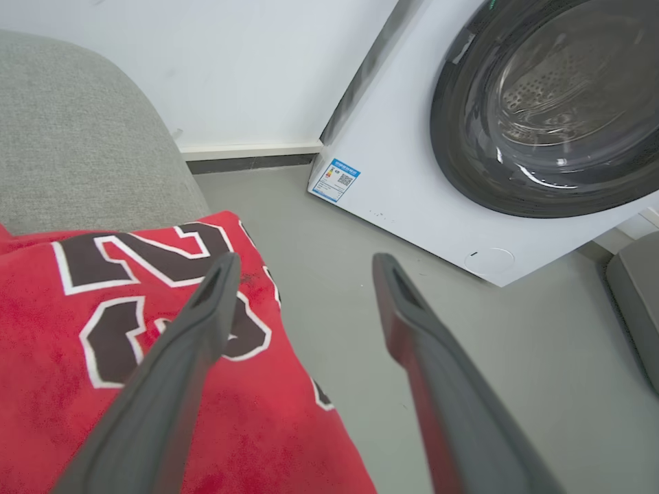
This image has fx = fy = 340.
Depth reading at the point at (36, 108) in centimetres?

19.5 centimeters

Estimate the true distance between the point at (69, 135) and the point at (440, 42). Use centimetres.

57.0 centimeters

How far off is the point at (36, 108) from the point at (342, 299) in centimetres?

54.9 centimeters

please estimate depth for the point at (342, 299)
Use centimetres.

66.2 centimeters

